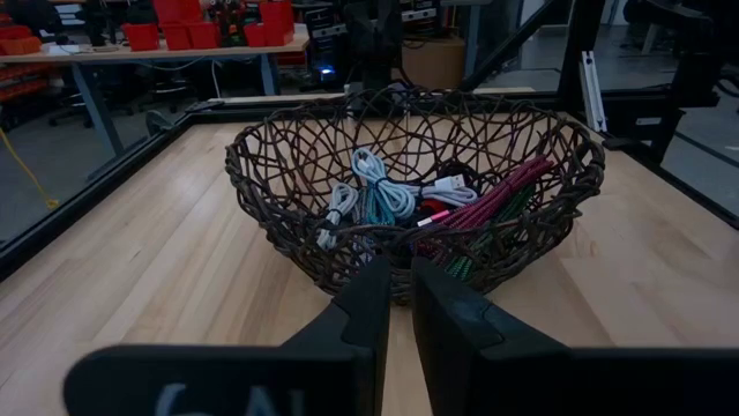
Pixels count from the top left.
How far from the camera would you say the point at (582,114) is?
668mm
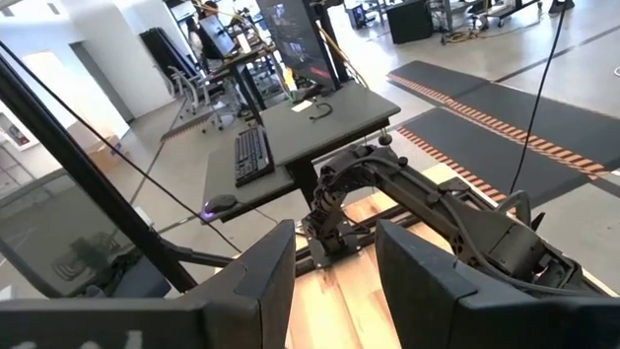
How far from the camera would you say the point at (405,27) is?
5147mm
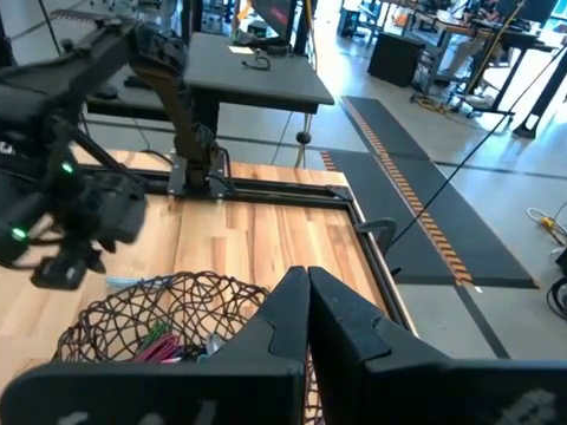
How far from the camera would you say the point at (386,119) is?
4130mm
